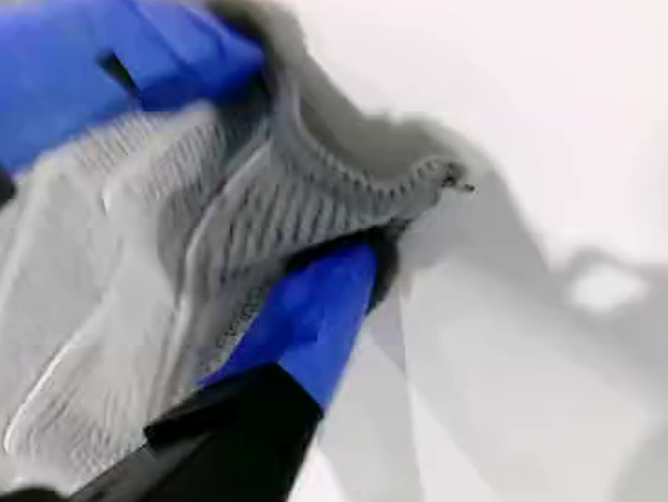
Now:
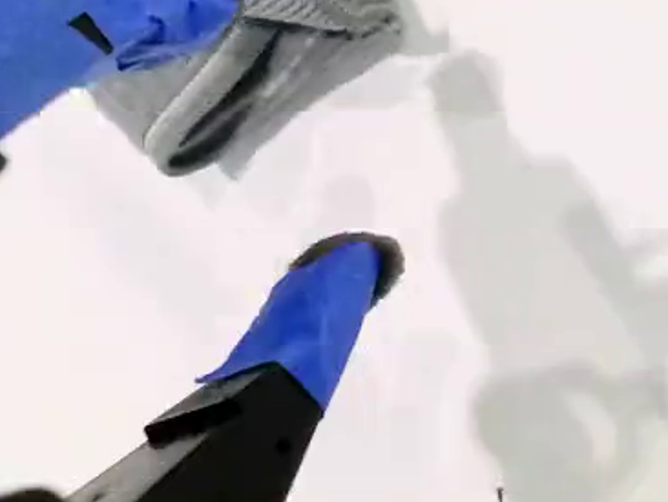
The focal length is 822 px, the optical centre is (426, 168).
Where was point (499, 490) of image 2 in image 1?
out of view
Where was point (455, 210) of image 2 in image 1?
out of view
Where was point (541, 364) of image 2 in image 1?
out of view
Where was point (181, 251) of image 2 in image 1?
out of view
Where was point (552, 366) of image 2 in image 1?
out of view
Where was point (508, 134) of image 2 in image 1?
out of view
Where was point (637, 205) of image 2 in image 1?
out of view
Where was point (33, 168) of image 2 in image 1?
out of view
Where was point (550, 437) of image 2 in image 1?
out of view
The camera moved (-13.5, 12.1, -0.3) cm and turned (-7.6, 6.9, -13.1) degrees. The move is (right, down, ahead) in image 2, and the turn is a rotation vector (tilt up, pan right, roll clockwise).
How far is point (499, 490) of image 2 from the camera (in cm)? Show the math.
Same point in image 1: out of view, so can't triangulate
Estimated depth ≈ 23.8 cm
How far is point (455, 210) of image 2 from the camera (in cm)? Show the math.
Same point in image 1: out of view, so can't triangulate
Estimated depth ≈ 22.2 cm
